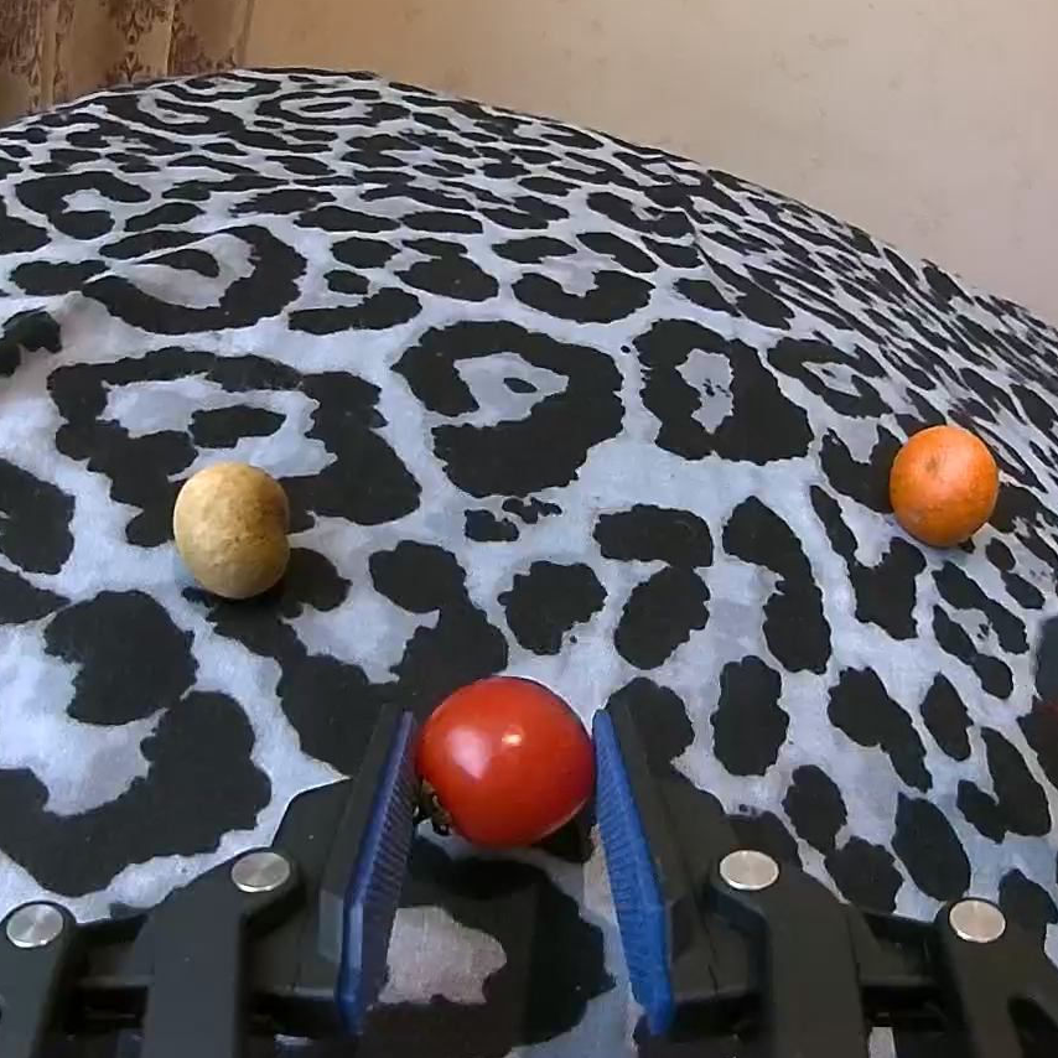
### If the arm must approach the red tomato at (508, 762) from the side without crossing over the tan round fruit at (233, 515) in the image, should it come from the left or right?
Right.

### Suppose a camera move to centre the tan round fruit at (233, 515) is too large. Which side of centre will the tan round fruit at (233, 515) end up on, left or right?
Right.

